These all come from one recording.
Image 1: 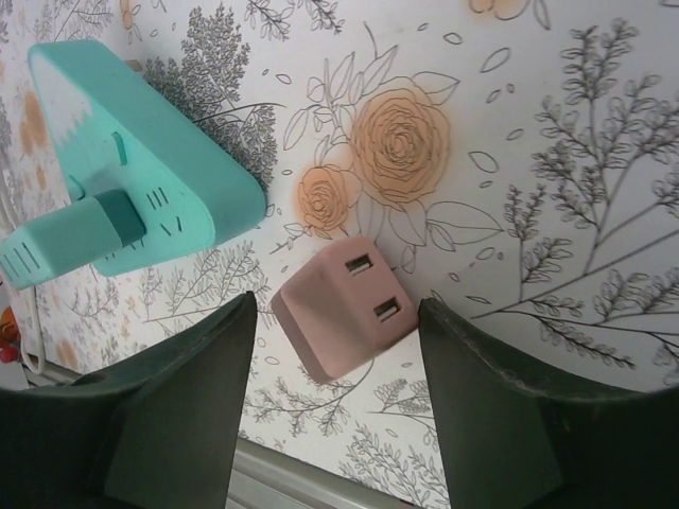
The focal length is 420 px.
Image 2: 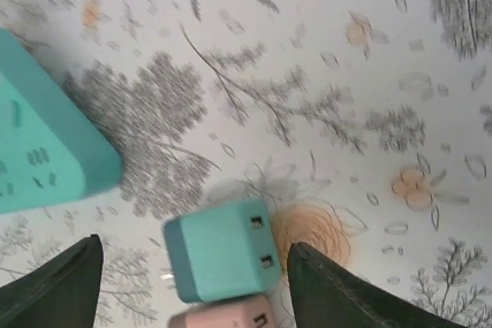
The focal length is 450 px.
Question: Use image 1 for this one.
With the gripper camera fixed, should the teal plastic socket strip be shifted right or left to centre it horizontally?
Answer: right

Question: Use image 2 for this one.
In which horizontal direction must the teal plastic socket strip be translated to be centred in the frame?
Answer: right

